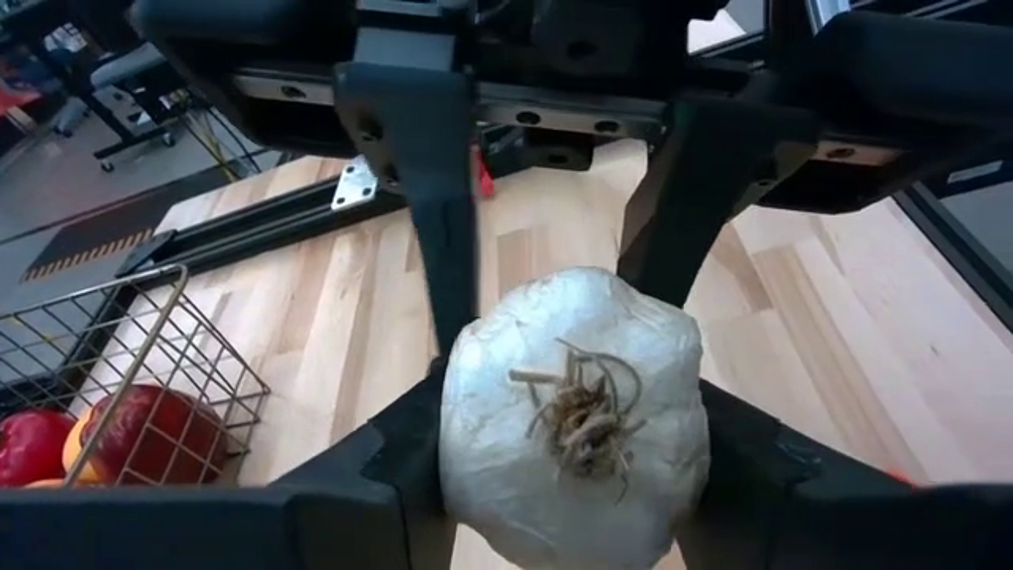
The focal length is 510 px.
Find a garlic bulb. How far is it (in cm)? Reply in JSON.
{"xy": [575, 445], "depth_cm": 6.7}
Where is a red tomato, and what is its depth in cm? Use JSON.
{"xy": [37, 428], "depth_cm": 39.4}
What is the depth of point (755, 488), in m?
0.064
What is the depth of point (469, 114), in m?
0.105
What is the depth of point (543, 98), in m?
0.125
